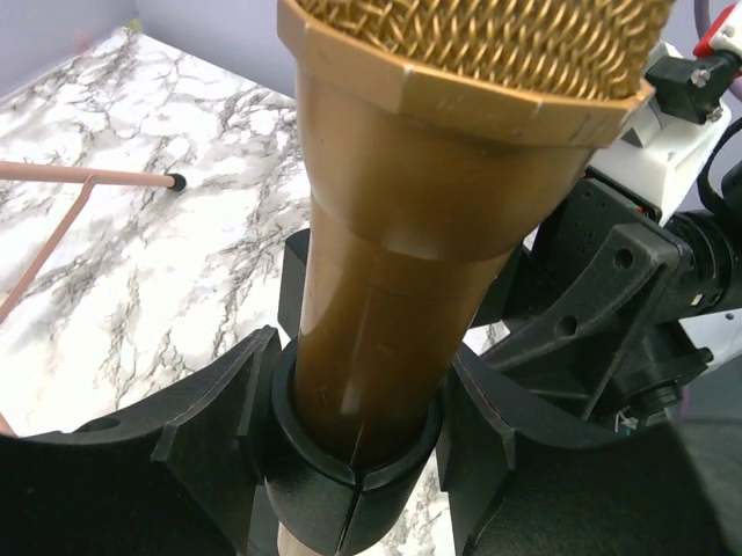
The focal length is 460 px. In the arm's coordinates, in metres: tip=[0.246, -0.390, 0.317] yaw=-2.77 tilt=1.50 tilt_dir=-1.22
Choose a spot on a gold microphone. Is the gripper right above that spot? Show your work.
Gold microphone: at (406, 233)
Spot straight below the gripper: (296, 506)
Gap right in the image: about -0.005 m (measured parallel to the ground, though from here the point appears right of the landing spot)
Gap up in the image: about -0.025 m (measured parallel to the ground, though from here the point appears above the landing spot)
Image right, in the arm's axes = (cos(yaw), sin(yaw)) = (cos(-2.77), sin(-2.77)) = (-0.932, -0.363)
Image up, in the arm's axes = (-sin(yaw), cos(yaw)) = (0.363, -0.932)
Move = gap right * image right + gap up * image up = -0.005 * (-0.932, -0.363) + (-0.025) * (0.363, -0.932) = (-0.004, 0.025) m
Goal = tip + move = (0.246, -0.390) + (-0.004, 0.025) = (0.242, -0.365) m
Distance to move = sqrt((-0.004)^2 + 0.025^2) = 0.025 m
Lined up (within 0.02 m)? 0.025 >= 0.02, so no
